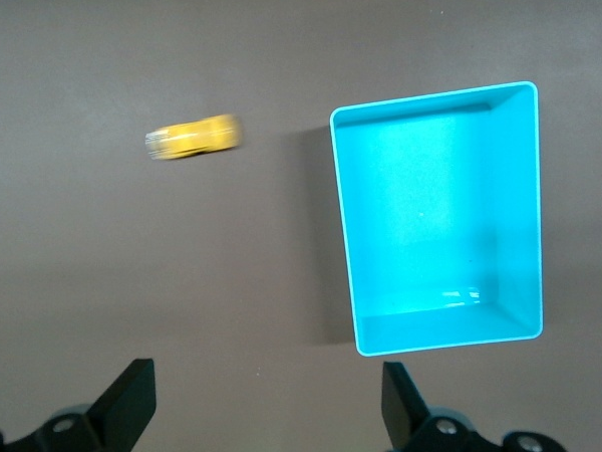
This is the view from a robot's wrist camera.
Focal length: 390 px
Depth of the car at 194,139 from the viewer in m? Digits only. 0.570
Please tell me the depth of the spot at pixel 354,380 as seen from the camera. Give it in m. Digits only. 0.630
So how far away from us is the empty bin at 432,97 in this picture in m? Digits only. 0.456
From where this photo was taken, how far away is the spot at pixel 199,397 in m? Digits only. 0.645
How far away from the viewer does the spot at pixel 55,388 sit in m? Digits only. 0.651
